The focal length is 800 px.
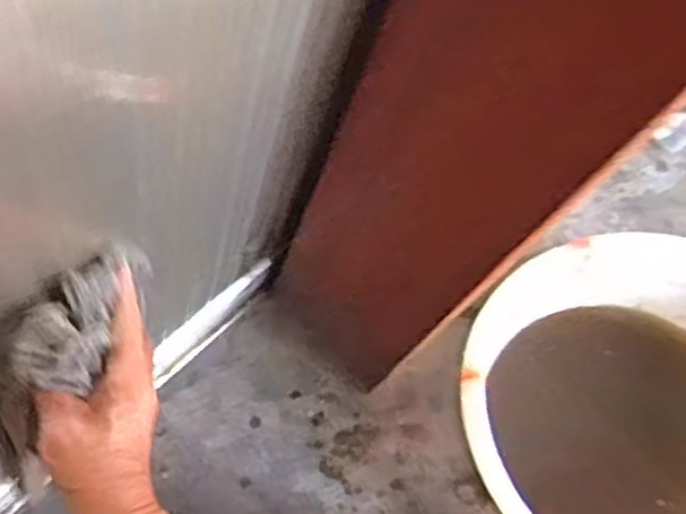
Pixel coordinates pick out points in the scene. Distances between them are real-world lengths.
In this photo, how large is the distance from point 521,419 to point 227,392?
365 mm

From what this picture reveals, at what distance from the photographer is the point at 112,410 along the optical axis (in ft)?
1.34

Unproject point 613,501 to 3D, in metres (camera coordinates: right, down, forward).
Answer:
(0.278, 0.270, 0.977)

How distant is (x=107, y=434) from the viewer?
1.312 ft

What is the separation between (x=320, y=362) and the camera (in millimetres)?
851

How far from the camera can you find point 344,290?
28.65 inches

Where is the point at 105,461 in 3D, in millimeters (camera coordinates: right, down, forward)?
(-121, 107, 395)

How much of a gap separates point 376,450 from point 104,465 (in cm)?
47.0

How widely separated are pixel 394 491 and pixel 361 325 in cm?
18.8

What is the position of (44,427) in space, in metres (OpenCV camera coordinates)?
(-0.157, 0.092, 0.401)

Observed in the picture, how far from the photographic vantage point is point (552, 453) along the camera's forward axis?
99.8 cm

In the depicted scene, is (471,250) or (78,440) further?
(471,250)

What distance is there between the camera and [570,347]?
971 millimetres

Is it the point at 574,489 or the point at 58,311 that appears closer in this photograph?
the point at 58,311

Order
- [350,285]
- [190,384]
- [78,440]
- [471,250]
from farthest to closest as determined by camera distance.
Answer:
[190,384]
[350,285]
[471,250]
[78,440]

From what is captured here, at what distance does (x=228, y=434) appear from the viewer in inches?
31.62

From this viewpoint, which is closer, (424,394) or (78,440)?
(78,440)

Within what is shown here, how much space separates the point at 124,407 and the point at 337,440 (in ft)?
1.41

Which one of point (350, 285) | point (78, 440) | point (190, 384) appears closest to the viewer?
point (78, 440)

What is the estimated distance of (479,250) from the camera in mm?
644

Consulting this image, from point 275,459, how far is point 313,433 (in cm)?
4.7

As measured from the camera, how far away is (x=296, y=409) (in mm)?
824

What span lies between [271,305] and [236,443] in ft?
0.49
